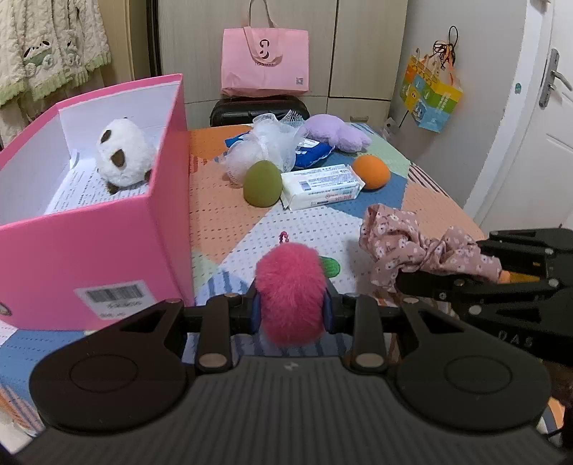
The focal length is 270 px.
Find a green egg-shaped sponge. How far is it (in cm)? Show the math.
Location: (261, 183)
Endpoints: (262, 160), (262, 207)
Size in pixels = 207 - 160 = 47 px
Real size ≈ 4.8 cm
Depth = focal length · real size / size in pixels = 270 · 4.8 / 47 = 27.6 cm
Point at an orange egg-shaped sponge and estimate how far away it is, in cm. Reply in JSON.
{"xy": [372, 171], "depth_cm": 28.2}
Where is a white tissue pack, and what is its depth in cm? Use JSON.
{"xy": [322, 185], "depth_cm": 26.7}
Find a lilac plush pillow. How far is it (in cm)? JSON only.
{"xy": [336, 135], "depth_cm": 35.6}
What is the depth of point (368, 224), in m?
0.186
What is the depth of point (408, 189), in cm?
31.6
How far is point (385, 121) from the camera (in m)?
1.175
